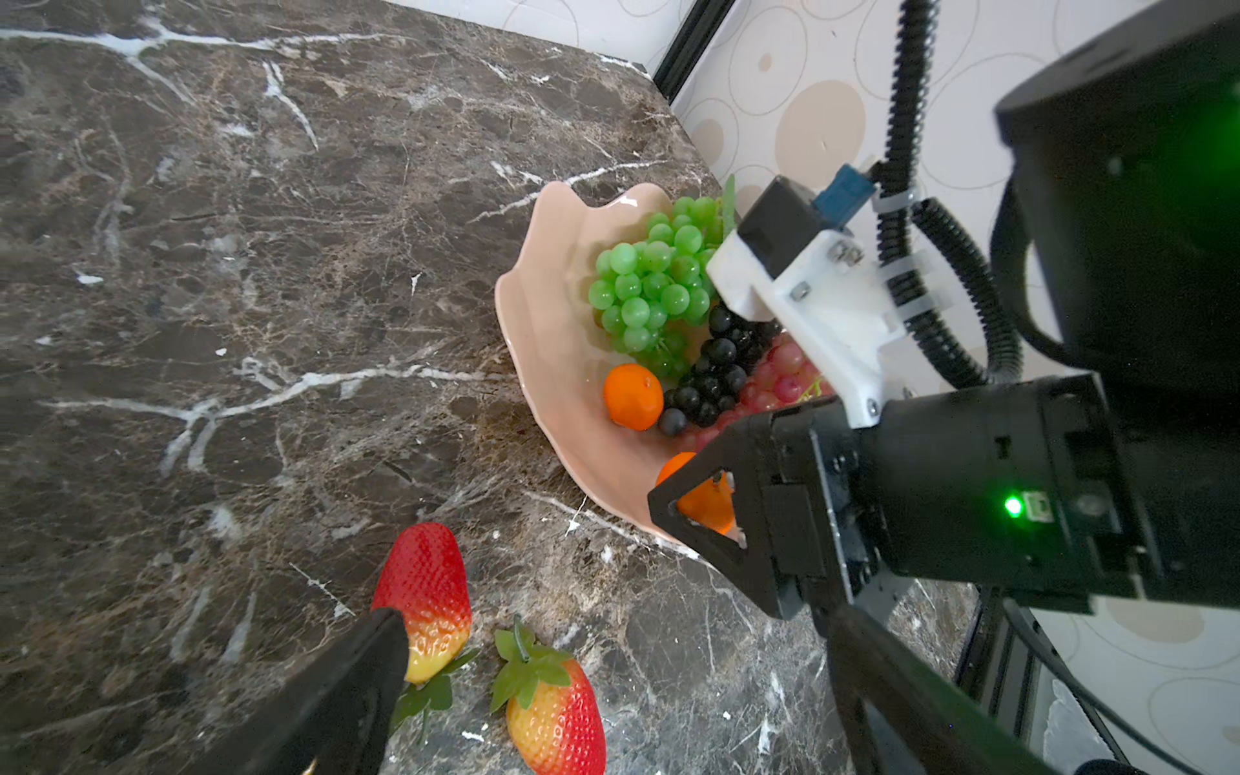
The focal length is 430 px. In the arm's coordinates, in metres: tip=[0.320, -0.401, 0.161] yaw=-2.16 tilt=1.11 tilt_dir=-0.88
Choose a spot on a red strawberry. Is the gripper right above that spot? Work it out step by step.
Red strawberry: at (423, 588)
Going straight down, the gripper lands at: (469, 660)
Gap right in the image ≈ -0.025 m
Gap up in the image ≈ 0.024 m
Image right, in the arm's axes = (cos(yaw), sin(yaw)) = (cos(-2.16), sin(-2.16)) = (-0.556, -0.831)
Image up, in the arm's axes = (-sin(yaw), cos(yaw)) = (0.831, -0.556)
Move = gap right × image right + gap up × image up = -0.025 × (-0.556, -0.831) + 0.024 × (0.831, -0.556) = (0.034, 0.007) m
Target = tip + move = (0.320, -0.401) + (0.034, 0.007) = (0.354, -0.394) m
Length of the move = √(0.034² + 0.007²) = 0.035 m
Lined up (within 0.02 m)? 0.035 ≥ 0.02, so no
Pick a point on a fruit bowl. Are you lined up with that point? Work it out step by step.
Fruit bowl: at (613, 458)
Going straight down, the gripper lands at: (469, 660)
Gap right in the image ≈ 0.072 m
Gap up in the image ≈ 0.101 m
Image right, in the arm's axes = (cos(yaw), sin(yaw)) = (cos(-2.16), sin(-2.16)) = (-0.556, -0.831)
Image up, in the arm's axes = (-sin(yaw), cos(yaw)) = (0.831, -0.556)
Move = gap right × image right + gap up × image up = 0.072 × (-0.556, -0.831) + 0.101 × (0.831, -0.556) = (0.044, -0.116) m
Target = tip + move = (0.320, -0.401) + (0.044, -0.116) = (0.364, -0.517) m
Length of the move = √(0.044² + (-0.116)²) = 0.124 m
Lined up (within 0.02 m)? 0.124 ≥ 0.02, so no
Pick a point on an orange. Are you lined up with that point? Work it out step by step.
Orange: at (630, 389)
Going straight down, the gripper lands at: (469, 660)
Gap right in the image ≈ 0.078 m
Gap up in the image ≈ 0.144 m
Image right, in the arm's axes = (cos(yaw), sin(yaw)) = (cos(-2.16), sin(-2.16)) = (-0.556, -0.831)
Image up, in the arm's axes = (-sin(yaw), cos(yaw)) = (0.831, -0.556)
Move = gap right × image right + gap up × image up = 0.078 × (-0.556, -0.831) + 0.144 × (0.831, -0.556) = (0.076, -0.145) m
Target = tip + move = (0.320, -0.401) + (0.076, -0.145) = (0.396, -0.546) m
Length of the move = √(0.076² + (-0.145)²) = 0.164 m
Lined up (within 0.02 m)? 0.164 ≥ 0.02, so no
